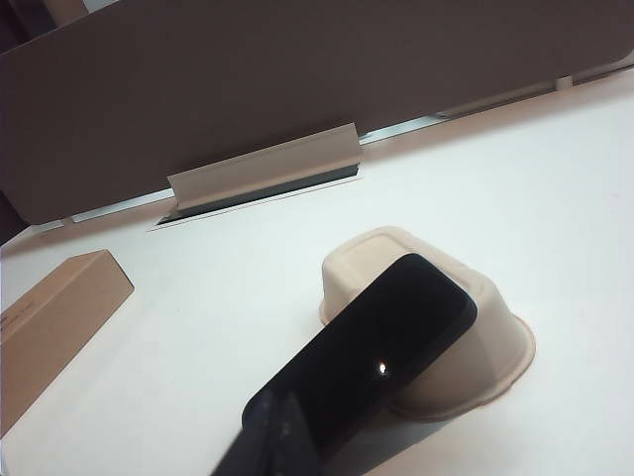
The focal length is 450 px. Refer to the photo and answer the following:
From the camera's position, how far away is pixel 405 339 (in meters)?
0.256

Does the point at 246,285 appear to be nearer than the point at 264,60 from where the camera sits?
Yes

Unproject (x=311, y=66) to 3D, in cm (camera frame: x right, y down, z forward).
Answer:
(-1.8, -27.4, 73.0)

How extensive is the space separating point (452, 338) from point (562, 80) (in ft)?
2.011

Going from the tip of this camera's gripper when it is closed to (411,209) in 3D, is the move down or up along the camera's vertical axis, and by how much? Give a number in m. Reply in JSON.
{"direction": "up", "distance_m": 0.069}

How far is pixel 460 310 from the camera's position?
0.808 ft

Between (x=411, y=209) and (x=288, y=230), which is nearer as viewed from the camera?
(x=411, y=209)

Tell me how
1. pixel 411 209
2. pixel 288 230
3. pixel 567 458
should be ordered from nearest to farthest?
pixel 567 458 → pixel 411 209 → pixel 288 230

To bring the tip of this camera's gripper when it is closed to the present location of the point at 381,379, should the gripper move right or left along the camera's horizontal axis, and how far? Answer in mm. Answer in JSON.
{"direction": "right", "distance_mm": 41}

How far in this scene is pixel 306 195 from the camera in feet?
2.240

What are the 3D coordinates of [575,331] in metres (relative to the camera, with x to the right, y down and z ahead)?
(0.168, 0.063, 0.301)

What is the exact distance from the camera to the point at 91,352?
1.618 ft

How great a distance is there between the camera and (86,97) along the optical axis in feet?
2.709

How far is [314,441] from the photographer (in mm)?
249

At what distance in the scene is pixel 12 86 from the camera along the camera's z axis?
0.838 m

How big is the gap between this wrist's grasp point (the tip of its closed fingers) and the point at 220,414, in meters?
0.278

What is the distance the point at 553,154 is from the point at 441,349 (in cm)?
38.6

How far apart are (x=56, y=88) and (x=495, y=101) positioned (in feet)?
2.532

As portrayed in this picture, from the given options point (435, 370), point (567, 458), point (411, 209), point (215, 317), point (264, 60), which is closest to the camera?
point (567, 458)

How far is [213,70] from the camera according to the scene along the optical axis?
760mm

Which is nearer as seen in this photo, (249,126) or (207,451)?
(207,451)

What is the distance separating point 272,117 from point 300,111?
0.052 metres

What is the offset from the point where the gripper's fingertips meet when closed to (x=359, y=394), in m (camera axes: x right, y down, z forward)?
(0.029, 0.050, 0.155)

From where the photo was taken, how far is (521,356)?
0.294m

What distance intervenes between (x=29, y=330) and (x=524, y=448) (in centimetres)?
45.6

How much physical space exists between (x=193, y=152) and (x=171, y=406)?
57.8cm

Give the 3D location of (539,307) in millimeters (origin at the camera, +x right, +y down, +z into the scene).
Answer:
(158, 52, 330)
